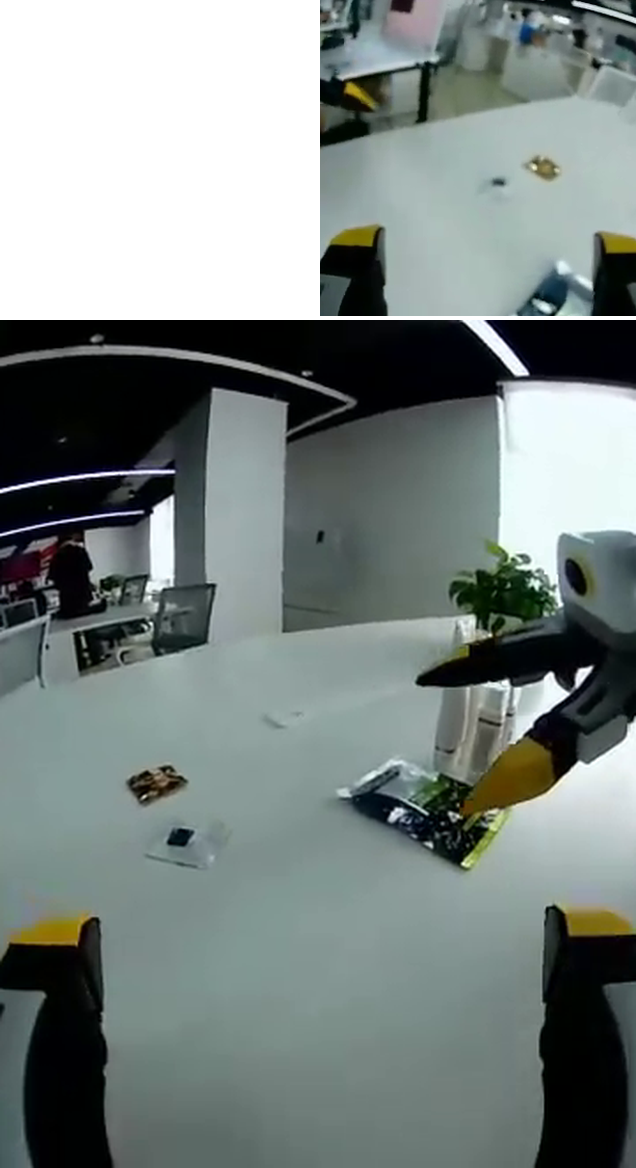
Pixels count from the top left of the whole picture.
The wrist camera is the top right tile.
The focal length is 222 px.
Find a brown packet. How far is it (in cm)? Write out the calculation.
Pixel: (542, 168)
Edge pixels: (531, 159), (556, 176)
Size in the image = √((556 - 531)² + (176 - 159)²) = 30 px
Actual size ≈ 6.0 cm
Depth = focal length × actual size / size in the image = 222 × 6.0 / 30 = 44.4 cm
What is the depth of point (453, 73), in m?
3.315
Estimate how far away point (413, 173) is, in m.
0.336
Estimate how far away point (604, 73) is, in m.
1.368
